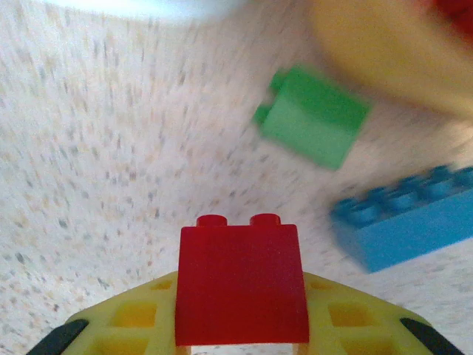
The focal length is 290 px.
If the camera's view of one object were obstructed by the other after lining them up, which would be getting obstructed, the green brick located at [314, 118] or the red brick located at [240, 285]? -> the green brick
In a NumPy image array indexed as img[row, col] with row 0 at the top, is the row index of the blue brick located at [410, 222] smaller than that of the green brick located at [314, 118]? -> no
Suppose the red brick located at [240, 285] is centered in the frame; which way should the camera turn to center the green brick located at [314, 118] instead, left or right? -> right
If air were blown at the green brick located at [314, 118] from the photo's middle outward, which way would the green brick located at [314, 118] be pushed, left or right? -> right
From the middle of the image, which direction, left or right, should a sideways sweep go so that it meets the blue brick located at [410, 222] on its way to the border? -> right
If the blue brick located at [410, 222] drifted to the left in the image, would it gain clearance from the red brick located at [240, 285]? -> no
